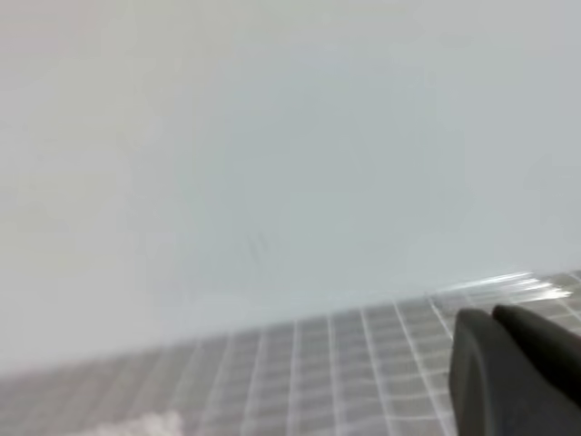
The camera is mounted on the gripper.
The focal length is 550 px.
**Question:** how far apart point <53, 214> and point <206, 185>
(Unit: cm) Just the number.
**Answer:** 22.8

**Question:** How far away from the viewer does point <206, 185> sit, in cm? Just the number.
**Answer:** 74.5

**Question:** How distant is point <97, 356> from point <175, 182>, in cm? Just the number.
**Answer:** 29.6

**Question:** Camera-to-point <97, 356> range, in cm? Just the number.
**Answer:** 82.9

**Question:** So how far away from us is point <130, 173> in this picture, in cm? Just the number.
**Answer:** 74.8

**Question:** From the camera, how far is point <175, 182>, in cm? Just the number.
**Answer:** 74.7

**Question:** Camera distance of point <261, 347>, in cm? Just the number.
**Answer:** 72.3

